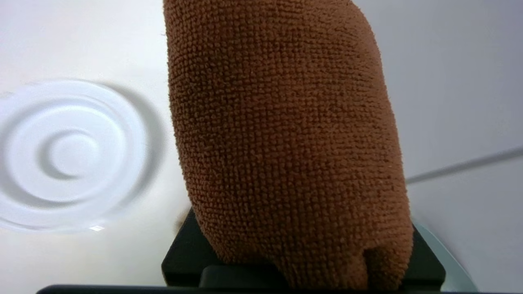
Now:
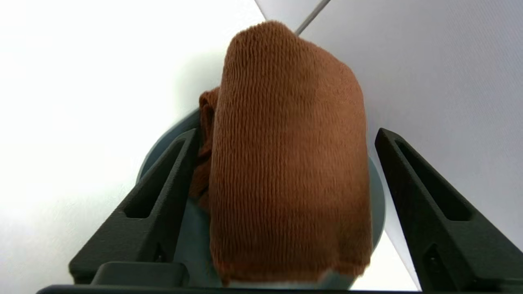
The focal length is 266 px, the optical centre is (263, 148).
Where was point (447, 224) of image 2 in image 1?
on the gripper
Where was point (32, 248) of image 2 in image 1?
out of view
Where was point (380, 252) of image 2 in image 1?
out of view
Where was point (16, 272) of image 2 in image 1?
out of view
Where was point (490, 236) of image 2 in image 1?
on the gripper
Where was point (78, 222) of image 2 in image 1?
out of view
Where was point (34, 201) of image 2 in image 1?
out of view
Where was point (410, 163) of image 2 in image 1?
on the gripper
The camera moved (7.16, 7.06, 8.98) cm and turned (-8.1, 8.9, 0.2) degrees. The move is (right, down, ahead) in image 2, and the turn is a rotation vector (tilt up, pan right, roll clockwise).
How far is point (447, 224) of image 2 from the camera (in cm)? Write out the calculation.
Match in image 1: it moves with the camera, so can't triangulate
Depth ≈ 7.2 cm
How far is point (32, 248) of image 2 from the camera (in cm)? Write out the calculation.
Match in image 1: out of view, so can't triangulate
Depth ≈ 12.6 cm
